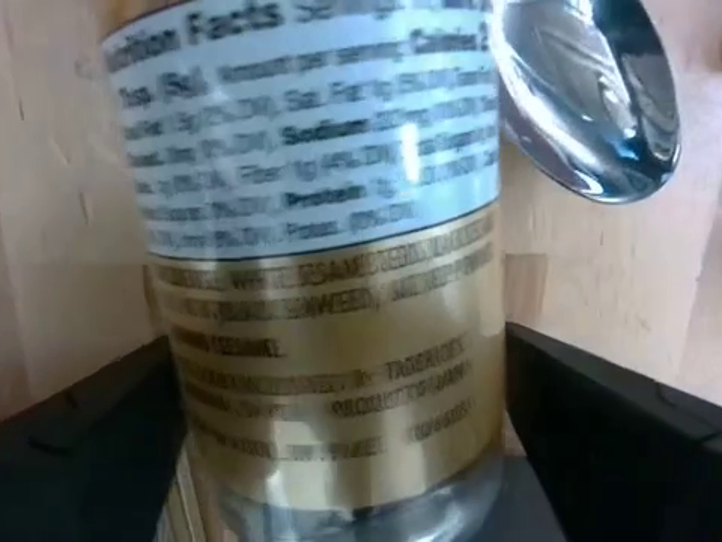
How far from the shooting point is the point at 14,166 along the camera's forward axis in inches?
3.92

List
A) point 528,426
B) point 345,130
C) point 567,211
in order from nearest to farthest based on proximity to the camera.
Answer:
1. point 345,130
2. point 528,426
3. point 567,211

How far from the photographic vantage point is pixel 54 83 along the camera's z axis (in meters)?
0.097

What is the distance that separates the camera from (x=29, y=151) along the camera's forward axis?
0.099 metres

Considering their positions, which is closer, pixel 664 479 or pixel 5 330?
pixel 664 479

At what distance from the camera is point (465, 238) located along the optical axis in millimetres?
69

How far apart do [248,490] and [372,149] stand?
0.167ft

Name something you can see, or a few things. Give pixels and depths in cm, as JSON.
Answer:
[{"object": "gold-labelled can", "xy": [313, 271], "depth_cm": 6.1}]

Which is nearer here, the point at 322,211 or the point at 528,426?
the point at 322,211

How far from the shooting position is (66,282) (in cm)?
10.9

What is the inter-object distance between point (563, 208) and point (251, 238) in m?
0.093

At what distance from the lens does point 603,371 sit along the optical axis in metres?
0.084

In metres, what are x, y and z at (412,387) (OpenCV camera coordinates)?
(0.007, 0.016, 0.068)

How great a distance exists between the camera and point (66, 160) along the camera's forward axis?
0.101 metres

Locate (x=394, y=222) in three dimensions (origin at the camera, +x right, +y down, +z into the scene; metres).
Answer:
(0.004, -0.006, 0.062)

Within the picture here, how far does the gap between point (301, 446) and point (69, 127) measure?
3.32 inches

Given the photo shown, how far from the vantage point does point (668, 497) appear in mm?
66

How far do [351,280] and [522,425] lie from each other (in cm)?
5.7
